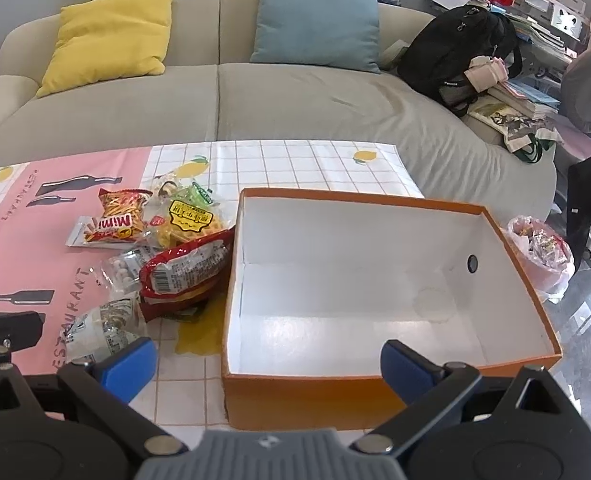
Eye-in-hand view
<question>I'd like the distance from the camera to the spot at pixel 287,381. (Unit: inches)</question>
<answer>Around 9in.</answer>
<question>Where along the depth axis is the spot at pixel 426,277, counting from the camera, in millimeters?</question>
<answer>Around 455mm.</answer>
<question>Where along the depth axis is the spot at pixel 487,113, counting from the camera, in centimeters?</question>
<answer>Around 93cm.</answer>
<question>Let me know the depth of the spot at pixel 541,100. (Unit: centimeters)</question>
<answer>Around 86cm.</answer>
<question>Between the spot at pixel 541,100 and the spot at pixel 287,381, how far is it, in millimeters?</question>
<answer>Around 1134mm.</answer>
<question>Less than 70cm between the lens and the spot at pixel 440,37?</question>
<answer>Nope.</answer>
